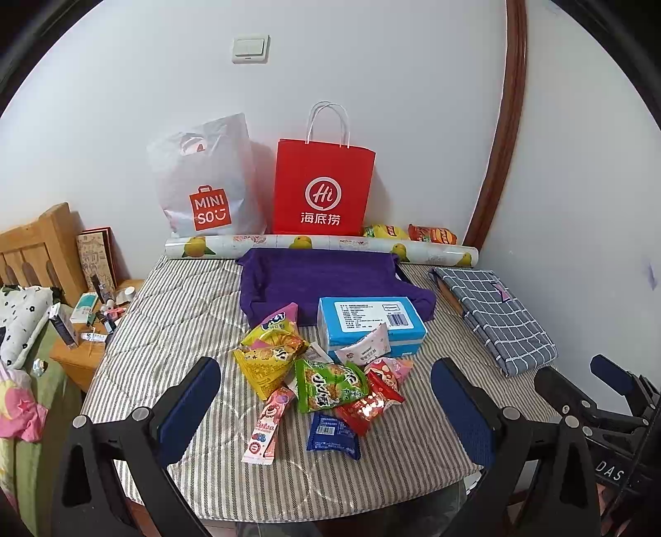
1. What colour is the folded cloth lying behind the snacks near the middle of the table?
The folded cloth is purple.
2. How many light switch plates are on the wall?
Just one
3. The spot at pixel <400, 484> and the blue box near <372, 326>: which of them is farther from the lens?
the blue box near <372, 326>
4. What's the depth to the spot at pixel <360, 268> in centimeters?
58.8 cm
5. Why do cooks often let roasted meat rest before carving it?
Resting helps the meat hold on to its juices when it is cut.
6. In this photo, does the spot at pixel <150, 358> lie less than 50 cm from the point the shot was taken from? Yes or no?
yes
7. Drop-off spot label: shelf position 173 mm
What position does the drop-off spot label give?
173 mm
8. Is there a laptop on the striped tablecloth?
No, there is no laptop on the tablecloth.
